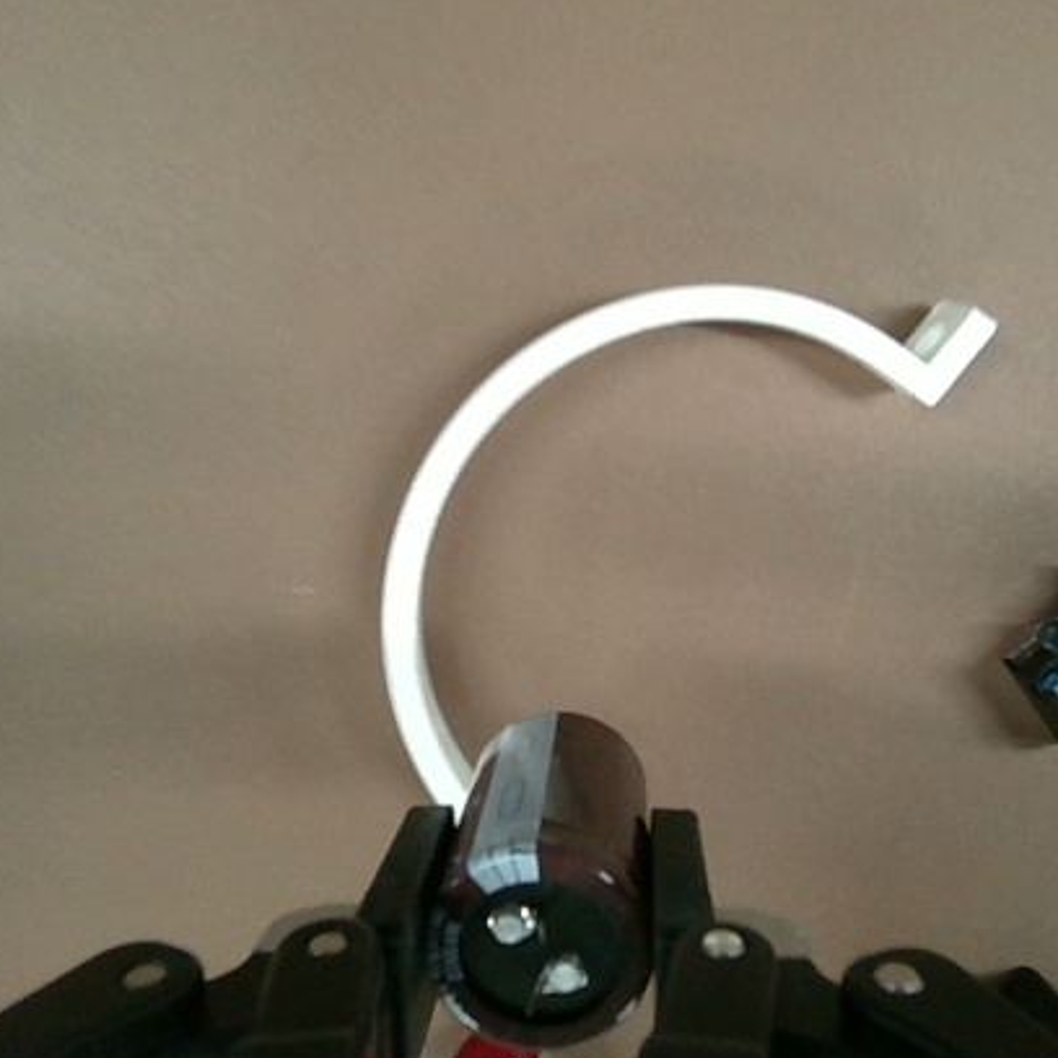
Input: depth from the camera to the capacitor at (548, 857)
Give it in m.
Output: 0.130 meters.
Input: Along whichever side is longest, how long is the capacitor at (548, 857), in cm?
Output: 5.1 centimeters.
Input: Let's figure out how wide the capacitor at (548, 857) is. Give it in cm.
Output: 2.7 centimeters.
